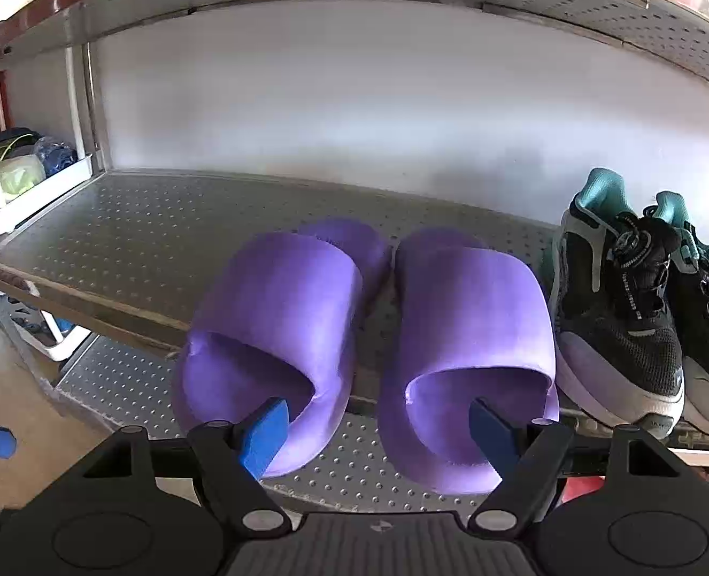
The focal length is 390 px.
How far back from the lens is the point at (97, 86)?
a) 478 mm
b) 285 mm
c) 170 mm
a
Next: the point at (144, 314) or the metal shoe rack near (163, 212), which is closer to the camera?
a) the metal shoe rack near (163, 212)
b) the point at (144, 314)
b
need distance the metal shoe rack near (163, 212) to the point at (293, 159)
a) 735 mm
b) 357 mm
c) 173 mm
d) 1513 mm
c
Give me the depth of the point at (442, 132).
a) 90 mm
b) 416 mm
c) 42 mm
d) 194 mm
b
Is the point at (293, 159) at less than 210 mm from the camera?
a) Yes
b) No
b
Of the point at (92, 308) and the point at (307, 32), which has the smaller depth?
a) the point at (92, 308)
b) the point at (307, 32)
a
